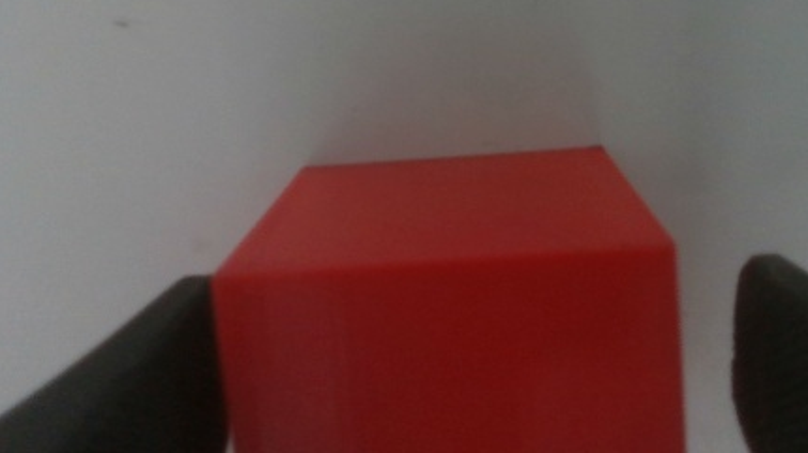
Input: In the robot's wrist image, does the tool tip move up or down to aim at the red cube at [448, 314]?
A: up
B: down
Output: A: up
